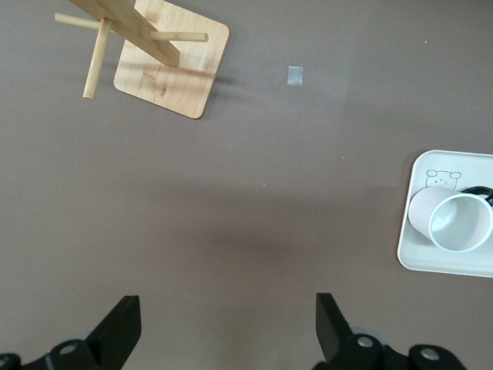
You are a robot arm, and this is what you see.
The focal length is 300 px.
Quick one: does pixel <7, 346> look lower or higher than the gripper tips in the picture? Lower.
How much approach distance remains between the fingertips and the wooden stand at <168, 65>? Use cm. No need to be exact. 35 centimetres.
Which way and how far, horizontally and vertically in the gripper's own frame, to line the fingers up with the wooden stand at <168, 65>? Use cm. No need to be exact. Left: 12 centimetres, up: 24 centimetres.
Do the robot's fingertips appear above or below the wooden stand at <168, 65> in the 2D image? Below.
